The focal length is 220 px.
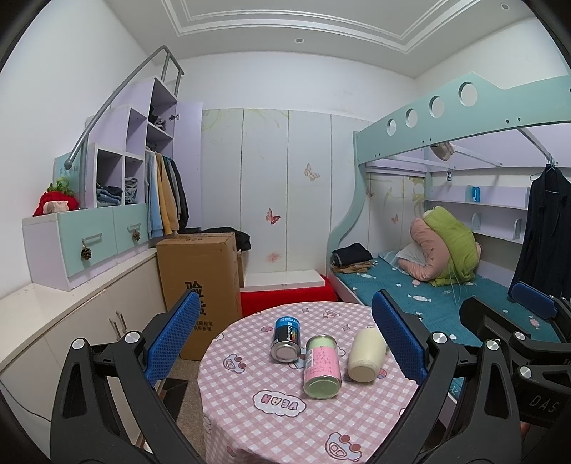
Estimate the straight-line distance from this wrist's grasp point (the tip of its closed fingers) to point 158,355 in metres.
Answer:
0.08

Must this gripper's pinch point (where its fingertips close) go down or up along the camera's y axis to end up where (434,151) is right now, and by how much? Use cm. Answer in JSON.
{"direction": "up", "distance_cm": 47.9}

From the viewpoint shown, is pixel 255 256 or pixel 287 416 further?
pixel 255 256

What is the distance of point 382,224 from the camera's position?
202.3 cm

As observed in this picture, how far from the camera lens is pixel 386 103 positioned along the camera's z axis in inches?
75.18

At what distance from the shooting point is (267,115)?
1.75 m

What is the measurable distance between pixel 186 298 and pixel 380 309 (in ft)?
0.33

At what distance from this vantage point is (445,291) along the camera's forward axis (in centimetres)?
121.2

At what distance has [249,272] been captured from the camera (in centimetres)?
191.4

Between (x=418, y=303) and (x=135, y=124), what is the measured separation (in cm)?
214.6

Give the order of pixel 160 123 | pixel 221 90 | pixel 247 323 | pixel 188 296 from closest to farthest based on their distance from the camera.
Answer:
pixel 188 296, pixel 247 323, pixel 160 123, pixel 221 90

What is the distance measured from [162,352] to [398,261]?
196.3 centimetres

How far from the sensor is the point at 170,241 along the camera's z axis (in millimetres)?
1157

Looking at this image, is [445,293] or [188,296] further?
[445,293]

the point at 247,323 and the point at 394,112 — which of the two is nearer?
the point at 247,323

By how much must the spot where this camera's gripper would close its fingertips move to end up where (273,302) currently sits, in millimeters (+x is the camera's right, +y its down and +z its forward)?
(-98, 502, 1442)

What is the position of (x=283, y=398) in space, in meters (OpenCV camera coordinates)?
(-0.007, 0.311, 0.319)

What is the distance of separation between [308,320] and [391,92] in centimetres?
248.2

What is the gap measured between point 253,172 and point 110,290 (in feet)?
4.70

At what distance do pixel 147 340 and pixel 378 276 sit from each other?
1782 millimetres

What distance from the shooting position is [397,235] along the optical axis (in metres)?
2.06

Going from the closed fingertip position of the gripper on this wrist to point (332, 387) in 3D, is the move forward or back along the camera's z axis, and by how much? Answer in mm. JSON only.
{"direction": "forward", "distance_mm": 173}

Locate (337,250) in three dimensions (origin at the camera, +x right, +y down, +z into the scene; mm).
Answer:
(454, 182, 1957)

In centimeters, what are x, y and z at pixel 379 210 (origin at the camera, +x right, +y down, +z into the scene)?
(89.8, -19.0, 199.9)

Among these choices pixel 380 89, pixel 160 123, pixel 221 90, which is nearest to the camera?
pixel 160 123

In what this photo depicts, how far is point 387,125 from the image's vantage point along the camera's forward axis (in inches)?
51.30

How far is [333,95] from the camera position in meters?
1.82
